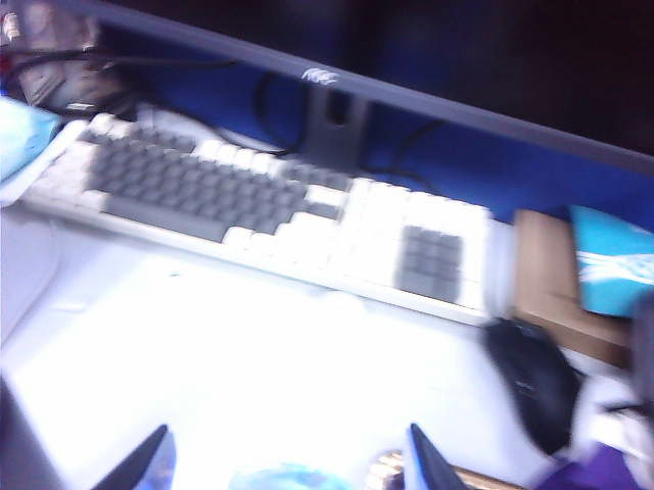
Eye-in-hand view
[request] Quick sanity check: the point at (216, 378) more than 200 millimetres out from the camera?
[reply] yes
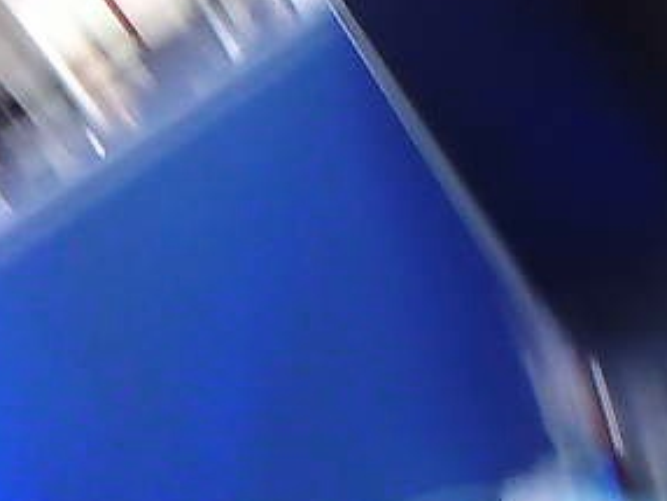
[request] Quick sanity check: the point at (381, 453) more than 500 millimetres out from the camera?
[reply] yes
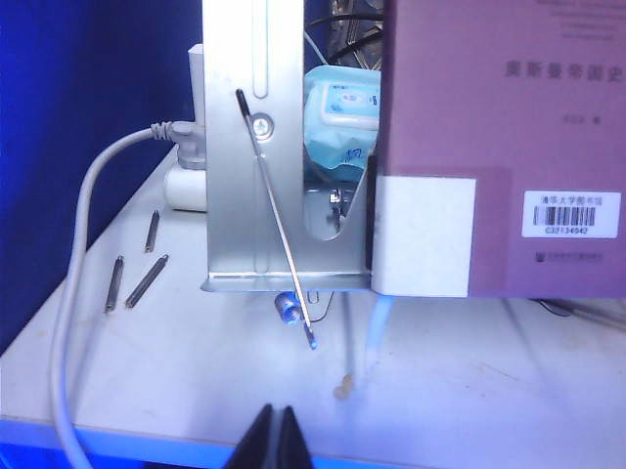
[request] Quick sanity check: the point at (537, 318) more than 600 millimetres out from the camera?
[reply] no
